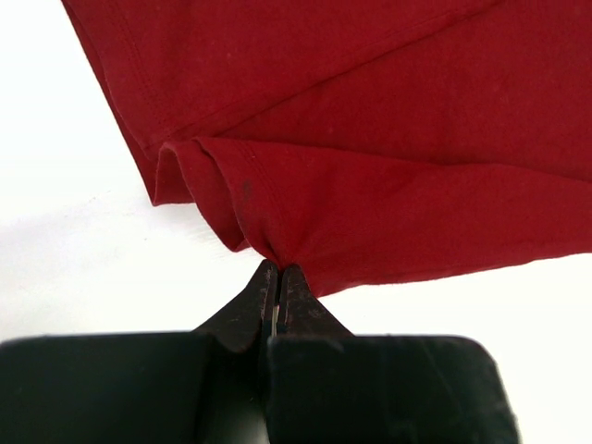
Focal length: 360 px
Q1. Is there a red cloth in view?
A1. Yes.

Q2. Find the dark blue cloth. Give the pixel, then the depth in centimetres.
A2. I'd need a view that shows the dark blue cloth, and this one doesn't.

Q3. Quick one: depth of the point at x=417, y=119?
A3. 22.9 cm.

